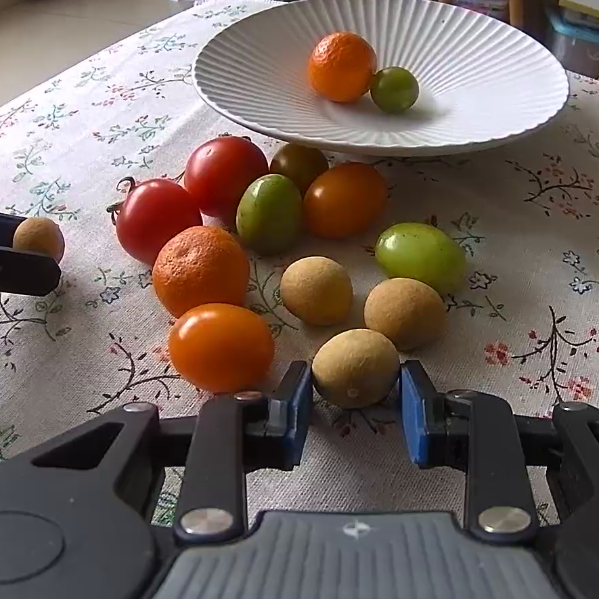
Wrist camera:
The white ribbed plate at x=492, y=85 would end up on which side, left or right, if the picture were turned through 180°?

left

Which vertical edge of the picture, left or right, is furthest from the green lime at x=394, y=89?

left

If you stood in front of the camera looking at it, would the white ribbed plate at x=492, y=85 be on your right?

no

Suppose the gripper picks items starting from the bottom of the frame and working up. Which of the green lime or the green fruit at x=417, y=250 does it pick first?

the green fruit

